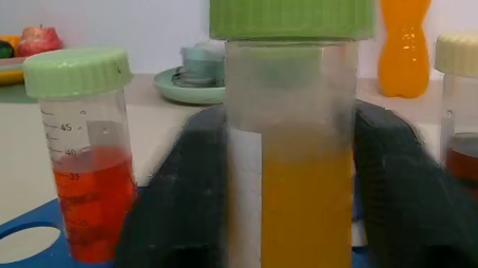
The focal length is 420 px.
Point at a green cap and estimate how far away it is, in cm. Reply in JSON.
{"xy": [279, 3], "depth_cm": 7.3}
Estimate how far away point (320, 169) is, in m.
0.083
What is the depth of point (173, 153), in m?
0.076
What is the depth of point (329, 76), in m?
0.078
